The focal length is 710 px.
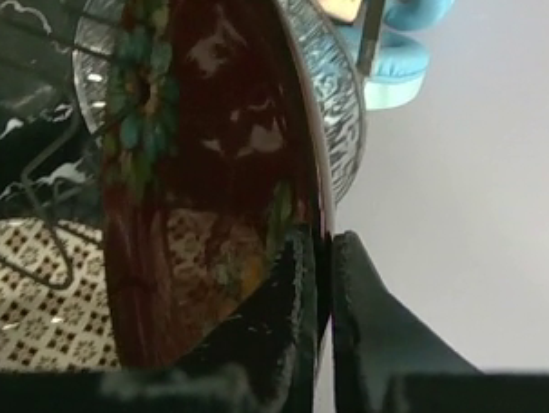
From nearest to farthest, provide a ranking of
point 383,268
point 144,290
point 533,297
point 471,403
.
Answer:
point 471,403 → point 144,290 → point 533,297 → point 383,268

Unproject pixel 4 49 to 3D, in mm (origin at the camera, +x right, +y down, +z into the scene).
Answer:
(-117, -69, 313)

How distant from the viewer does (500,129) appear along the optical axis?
23.57 inches

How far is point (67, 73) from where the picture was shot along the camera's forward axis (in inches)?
13.89

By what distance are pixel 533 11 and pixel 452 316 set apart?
0.289m

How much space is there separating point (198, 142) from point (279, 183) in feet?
0.104

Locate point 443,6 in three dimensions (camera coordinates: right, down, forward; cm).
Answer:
(13.3, -15.7, 53.9)

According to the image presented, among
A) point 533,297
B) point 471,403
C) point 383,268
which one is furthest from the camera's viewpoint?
point 383,268

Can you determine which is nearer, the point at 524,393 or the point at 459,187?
the point at 524,393

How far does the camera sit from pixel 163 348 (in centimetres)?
20.7

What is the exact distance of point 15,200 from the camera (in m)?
0.356

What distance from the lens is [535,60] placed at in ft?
1.863

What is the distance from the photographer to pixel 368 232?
0.693 m

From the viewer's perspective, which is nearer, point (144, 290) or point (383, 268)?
point (144, 290)

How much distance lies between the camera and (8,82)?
0.322 m

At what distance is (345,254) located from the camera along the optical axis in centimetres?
11.8

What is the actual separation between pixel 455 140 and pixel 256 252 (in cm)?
48.3

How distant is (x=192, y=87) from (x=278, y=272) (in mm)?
86

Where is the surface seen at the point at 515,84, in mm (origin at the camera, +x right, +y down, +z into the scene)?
(205, -103, 582)

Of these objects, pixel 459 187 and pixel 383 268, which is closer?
pixel 459 187

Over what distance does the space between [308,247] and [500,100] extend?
51.3 centimetres

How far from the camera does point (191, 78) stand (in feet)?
0.606

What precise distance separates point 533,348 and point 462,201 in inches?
5.74
